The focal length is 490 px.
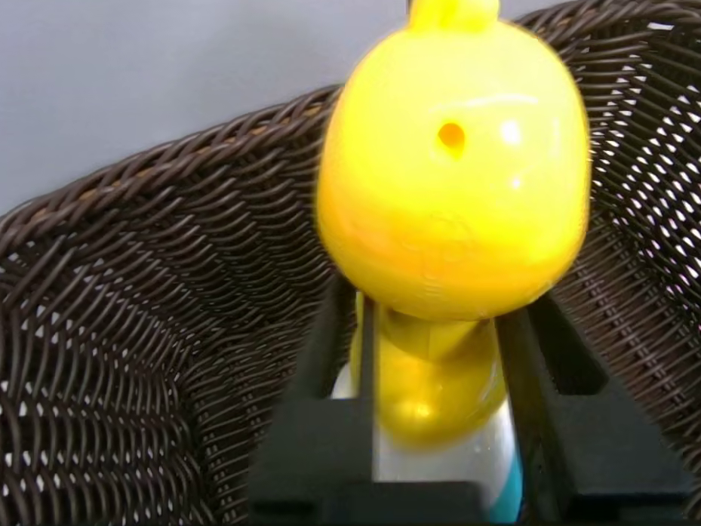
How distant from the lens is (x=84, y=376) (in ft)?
0.61

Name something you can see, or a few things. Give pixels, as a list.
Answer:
- yellow-headed toy (450, 164)

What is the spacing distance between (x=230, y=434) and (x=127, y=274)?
83 mm

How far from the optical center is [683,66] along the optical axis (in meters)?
0.18

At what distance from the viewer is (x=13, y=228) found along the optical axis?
0.542ft

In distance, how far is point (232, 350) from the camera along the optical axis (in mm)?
240

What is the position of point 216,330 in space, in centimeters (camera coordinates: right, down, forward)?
(-6.4, 3.3, 24.2)

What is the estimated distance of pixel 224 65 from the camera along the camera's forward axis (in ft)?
0.51

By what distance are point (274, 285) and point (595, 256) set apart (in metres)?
0.16

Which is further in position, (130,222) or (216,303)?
(216,303)

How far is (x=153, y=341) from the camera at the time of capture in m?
0.22

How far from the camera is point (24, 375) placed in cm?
16.5

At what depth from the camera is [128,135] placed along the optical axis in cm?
16.6

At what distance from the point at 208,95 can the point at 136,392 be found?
12.5cm

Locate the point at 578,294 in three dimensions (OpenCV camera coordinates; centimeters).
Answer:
(11.1, 1.6, 22.9)

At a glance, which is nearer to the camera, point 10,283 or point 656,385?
point 10,283
